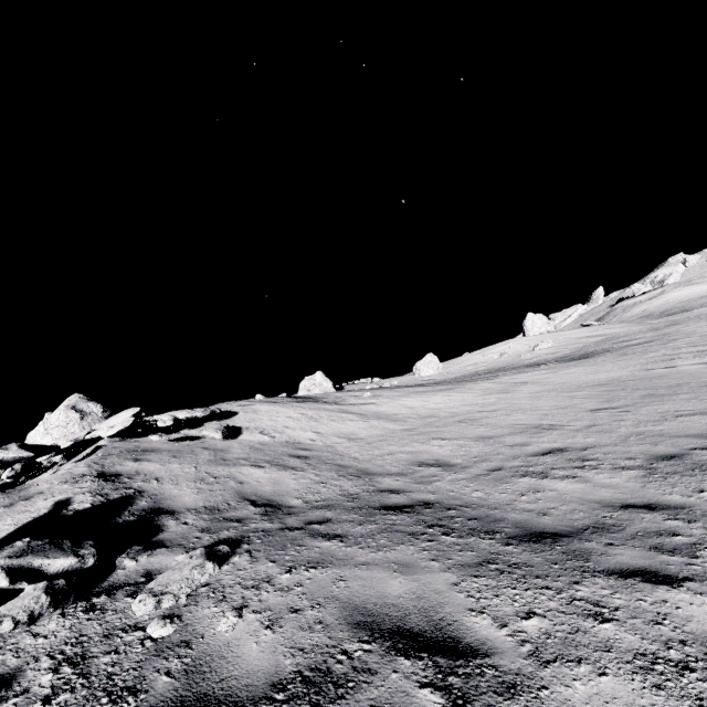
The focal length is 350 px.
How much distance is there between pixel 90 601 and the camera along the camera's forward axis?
12.6ft

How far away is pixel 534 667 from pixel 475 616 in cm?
58

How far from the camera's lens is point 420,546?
4.51m

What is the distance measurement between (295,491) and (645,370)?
17719mm

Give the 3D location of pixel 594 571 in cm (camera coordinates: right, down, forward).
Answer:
(251, 227, 368)

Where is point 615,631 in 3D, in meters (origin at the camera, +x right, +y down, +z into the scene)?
(2.14, 2.27, 2.88)

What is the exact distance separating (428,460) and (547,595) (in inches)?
224

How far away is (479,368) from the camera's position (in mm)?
36062

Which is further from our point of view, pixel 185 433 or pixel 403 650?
pixel 185 433

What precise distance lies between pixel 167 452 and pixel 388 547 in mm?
7512

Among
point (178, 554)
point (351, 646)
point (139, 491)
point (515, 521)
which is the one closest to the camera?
point (351, 646)

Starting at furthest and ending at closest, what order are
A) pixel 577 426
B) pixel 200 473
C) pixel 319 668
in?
pixel 577 426 → pixel 200 473 → pixel 319 668

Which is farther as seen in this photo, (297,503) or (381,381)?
(381,381)

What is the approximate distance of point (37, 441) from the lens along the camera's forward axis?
49.2 ft

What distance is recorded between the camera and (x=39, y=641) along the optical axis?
3332mm

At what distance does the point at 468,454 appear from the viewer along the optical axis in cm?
906

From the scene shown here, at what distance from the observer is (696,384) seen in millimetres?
12062

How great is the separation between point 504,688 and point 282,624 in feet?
6.22

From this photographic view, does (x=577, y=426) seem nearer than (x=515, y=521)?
No

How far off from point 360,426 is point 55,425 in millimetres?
13103

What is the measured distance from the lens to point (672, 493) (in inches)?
210

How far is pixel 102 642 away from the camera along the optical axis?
3250 millimetres

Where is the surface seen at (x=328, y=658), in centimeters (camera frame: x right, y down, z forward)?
(-20, 248, 287)
